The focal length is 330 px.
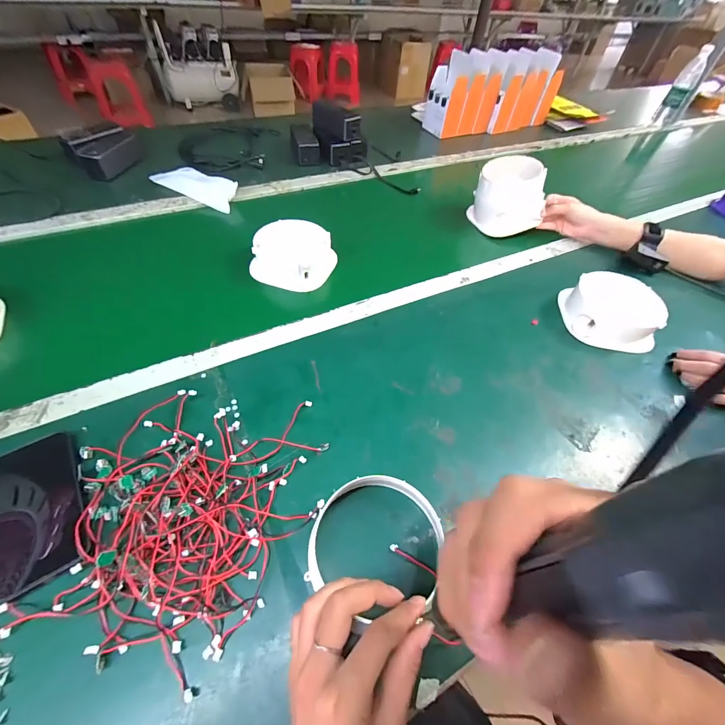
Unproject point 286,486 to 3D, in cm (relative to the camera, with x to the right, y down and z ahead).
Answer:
(-8.0, 13.1, 35.5)

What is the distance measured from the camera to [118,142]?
0.68m

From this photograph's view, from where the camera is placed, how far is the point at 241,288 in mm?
862

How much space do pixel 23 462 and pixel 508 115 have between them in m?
1.39

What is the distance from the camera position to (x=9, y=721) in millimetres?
239

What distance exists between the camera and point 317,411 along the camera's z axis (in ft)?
1.34

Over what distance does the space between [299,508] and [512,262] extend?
556 mm

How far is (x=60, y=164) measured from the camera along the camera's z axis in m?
0.68

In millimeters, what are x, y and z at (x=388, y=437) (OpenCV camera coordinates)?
(31, 88, 389)

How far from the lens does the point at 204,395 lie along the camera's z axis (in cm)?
41.2

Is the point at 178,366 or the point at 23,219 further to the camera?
the point at 23,219

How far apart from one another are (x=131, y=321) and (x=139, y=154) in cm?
35.8

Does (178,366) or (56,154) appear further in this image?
(56,154)

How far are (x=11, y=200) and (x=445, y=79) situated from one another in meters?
1.05

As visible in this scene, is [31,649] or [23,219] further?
[23,219]

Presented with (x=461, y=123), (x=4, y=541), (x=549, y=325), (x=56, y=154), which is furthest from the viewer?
(x=461, y=123)

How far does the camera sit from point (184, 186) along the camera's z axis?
67.7 centimetres

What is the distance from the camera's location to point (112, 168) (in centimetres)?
68.1

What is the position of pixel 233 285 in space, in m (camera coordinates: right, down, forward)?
(-0.327, -0.196, 0.849)

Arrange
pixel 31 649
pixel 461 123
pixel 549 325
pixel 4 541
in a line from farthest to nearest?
pixel 461 123 > pixel 549 325 > pixel 4 541 > pixel 31 649

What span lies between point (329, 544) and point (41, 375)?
25.17 inches

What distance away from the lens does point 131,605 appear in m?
0.28

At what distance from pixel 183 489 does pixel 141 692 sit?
0.478 ft
